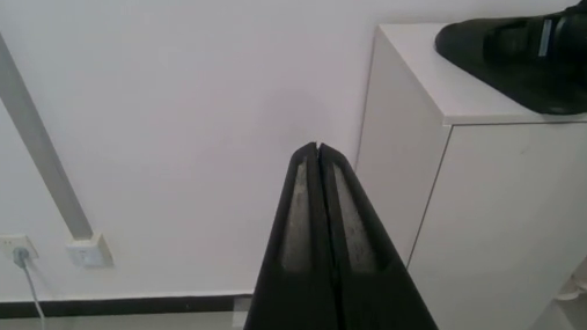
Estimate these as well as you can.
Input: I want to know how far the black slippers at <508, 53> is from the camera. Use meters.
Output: around 0.38 m
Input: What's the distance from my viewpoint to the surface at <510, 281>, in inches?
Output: around 19 in
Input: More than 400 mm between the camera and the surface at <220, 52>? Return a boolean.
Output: true
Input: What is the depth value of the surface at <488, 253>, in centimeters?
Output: around 44 cm
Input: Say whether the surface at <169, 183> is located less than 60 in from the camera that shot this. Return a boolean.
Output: true
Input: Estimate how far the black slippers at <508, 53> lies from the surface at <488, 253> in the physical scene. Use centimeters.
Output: around 22 cm
